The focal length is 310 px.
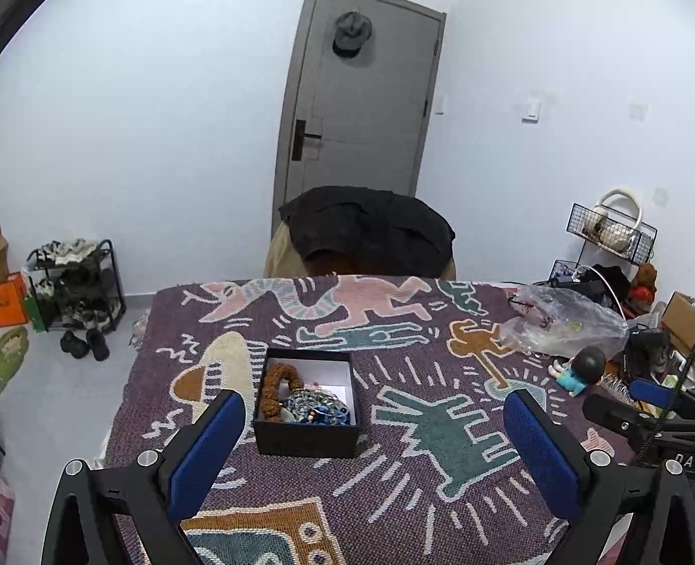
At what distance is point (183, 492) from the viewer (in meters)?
0.063

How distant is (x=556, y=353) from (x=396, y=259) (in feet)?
1.537

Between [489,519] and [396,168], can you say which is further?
[396,168]

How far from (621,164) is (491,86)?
2.616 feet

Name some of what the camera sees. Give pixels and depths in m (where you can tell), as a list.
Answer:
- black open box [307, 437]: 0.271 m
- black garment [370, 233]: 0.815 m
- brown bead bracelet [274, 387]

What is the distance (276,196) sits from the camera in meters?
1.691

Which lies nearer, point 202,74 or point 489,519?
point 489,519

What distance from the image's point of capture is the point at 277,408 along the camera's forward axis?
0.931 feet

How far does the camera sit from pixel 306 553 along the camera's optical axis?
0.190 m

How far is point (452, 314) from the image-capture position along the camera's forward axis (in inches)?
23.50

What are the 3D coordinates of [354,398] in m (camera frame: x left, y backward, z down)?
(-0.006, -0.316, 0.124)

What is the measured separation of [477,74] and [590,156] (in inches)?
32.38

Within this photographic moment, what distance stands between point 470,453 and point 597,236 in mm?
781

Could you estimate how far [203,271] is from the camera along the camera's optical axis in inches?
69.49

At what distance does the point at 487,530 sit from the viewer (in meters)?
0.208

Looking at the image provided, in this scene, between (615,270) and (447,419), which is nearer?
(447,419)

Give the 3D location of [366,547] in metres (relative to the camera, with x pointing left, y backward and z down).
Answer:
(-0.011, -0.200, 0.234)

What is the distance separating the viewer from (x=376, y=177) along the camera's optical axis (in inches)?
71.81
